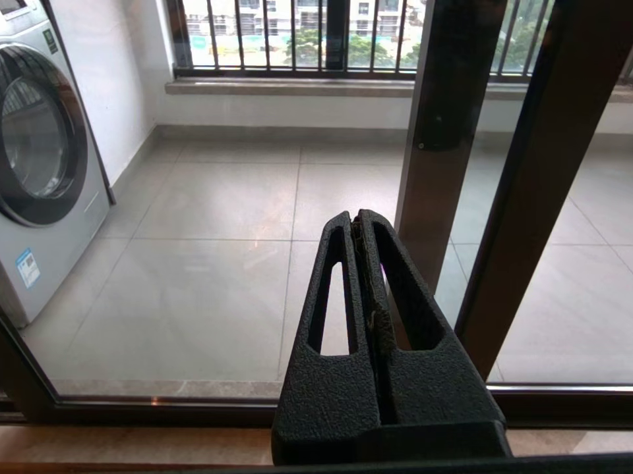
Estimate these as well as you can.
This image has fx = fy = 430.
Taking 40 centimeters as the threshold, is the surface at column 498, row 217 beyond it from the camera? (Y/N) Y
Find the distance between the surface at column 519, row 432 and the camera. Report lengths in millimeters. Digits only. 1011
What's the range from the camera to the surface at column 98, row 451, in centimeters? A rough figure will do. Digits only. 94
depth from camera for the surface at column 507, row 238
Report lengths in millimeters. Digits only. 668
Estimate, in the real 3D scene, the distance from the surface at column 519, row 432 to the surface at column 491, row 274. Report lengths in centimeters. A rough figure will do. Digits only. 53
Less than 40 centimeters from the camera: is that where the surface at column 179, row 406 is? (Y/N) N
